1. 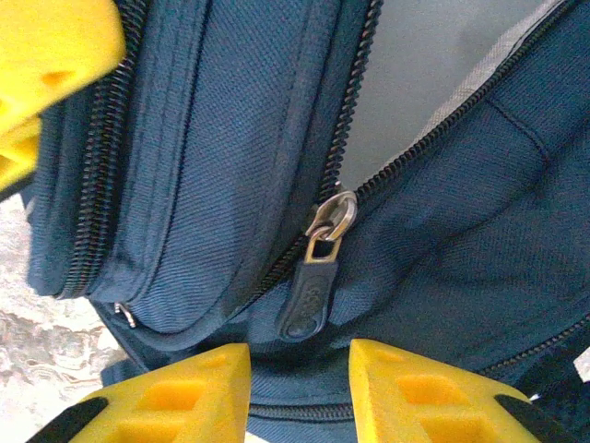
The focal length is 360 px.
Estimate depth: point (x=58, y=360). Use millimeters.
About 325mm.
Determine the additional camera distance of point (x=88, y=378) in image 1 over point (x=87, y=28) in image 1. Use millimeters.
About 239mm.
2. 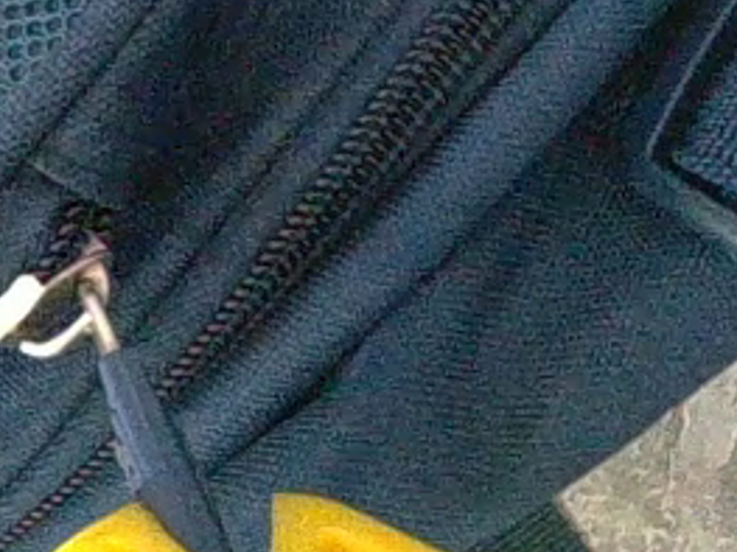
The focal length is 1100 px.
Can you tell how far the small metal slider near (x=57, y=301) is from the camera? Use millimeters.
About 101mm.
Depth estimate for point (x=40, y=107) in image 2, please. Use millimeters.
About 96mm.
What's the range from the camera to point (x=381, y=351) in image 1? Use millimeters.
About 84mm.
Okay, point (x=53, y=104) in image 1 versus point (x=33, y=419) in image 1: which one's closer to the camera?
Point (x=53, y=104) in image 1.
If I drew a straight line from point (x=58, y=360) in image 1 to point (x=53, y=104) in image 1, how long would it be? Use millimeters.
About 335mm.
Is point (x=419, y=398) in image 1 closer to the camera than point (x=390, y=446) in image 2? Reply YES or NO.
YES.
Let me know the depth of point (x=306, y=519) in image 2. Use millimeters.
About 90mm.
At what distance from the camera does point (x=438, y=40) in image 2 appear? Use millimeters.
About 108mm.
